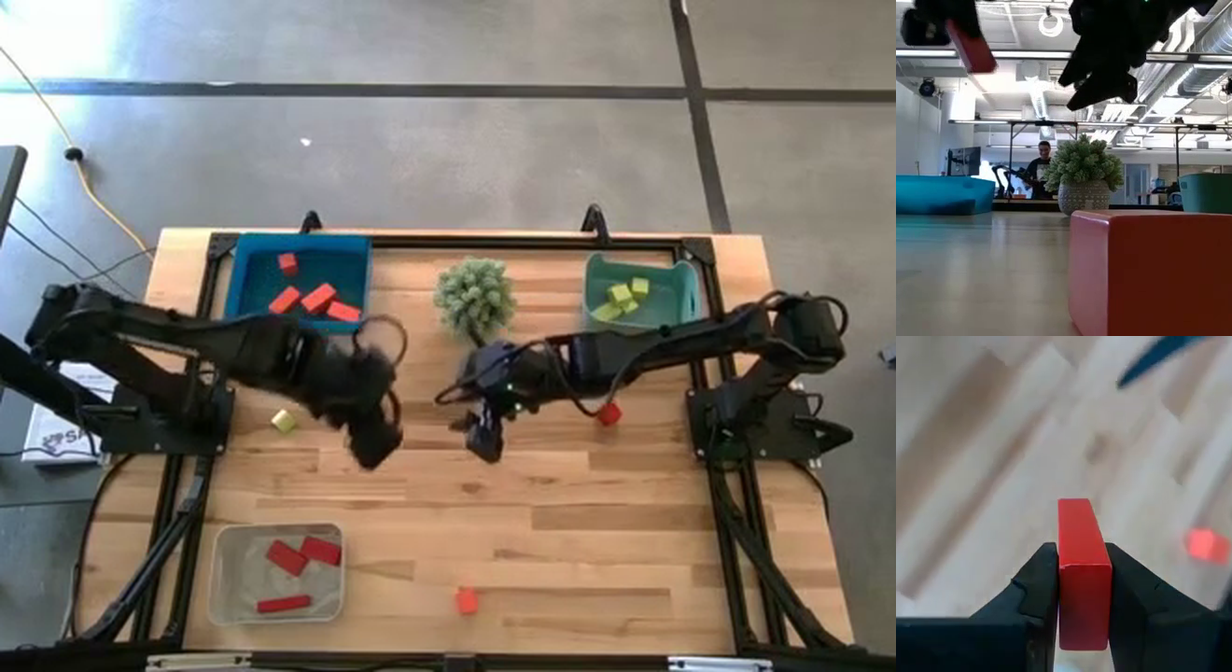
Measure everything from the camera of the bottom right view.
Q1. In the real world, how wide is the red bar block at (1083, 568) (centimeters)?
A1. Something like 1.5cm.

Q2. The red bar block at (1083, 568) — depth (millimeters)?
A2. Looks like 82mm.

